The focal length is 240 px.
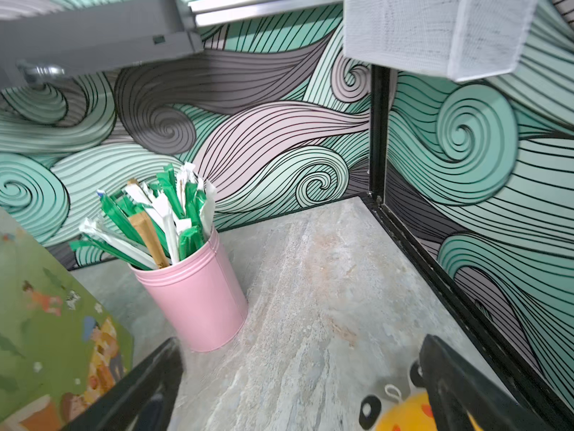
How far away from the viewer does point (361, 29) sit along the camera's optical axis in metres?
0.361

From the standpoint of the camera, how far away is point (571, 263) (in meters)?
0.233

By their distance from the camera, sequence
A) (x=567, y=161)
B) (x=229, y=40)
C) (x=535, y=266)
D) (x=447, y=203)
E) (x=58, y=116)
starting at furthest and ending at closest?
(x=58, y=116)
(x=229, y=40)
(x=447, y=203)
(x=535, y=266)
(x=567, y=161)

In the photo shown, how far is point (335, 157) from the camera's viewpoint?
0.579 meters

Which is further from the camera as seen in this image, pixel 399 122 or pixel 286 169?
pixel 286 169

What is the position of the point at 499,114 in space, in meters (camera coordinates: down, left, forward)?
(-0.113, -0.254, 0.273)

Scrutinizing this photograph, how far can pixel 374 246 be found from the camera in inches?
17.50

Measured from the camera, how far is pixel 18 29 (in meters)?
0.277

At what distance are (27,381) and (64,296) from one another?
10.0 centimetres

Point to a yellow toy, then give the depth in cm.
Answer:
[405, 414], 20.0 cm

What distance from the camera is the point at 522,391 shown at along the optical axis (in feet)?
0.869

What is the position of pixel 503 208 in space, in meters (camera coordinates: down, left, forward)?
(-0.008, -0.278, 0.294)

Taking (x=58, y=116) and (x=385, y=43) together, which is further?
(x=58, y=116)

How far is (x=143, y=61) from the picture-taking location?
317mm

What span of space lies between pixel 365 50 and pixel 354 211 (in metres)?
0.289

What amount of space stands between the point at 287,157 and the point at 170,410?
0.514 meters

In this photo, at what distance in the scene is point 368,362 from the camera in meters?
0.297

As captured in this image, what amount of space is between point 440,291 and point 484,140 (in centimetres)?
21.4
